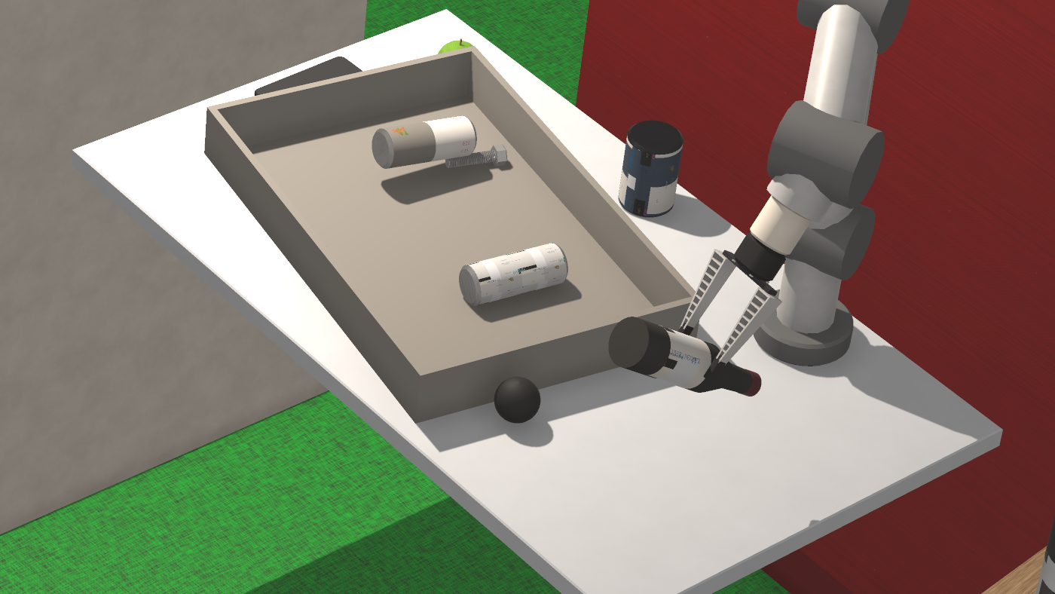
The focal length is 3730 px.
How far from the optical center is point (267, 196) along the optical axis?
4769 millimetres

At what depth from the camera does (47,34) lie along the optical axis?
5.03m

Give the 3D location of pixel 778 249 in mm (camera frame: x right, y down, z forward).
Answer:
(289, -54, 4294)

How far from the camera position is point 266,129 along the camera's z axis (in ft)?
16.20

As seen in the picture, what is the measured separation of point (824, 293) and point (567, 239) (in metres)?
0.38

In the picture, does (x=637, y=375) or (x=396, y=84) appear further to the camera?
(x=396, y=84)

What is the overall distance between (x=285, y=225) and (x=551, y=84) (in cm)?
191.4

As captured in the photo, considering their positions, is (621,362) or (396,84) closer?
(621,362)

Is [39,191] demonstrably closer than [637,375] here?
No

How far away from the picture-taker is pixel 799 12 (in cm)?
438.5

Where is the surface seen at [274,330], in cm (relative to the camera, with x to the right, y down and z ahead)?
(-31.6, 4.2, 465.7)

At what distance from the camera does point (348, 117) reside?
196.85 inches

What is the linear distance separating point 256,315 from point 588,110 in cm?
103.7

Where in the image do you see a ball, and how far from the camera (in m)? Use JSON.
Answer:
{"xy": [517, 399], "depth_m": 4.508}

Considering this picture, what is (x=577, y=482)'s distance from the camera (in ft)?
14.66

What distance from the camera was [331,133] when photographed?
16.348 ft

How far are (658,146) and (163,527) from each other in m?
1.15

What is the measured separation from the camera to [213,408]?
569.5 cm
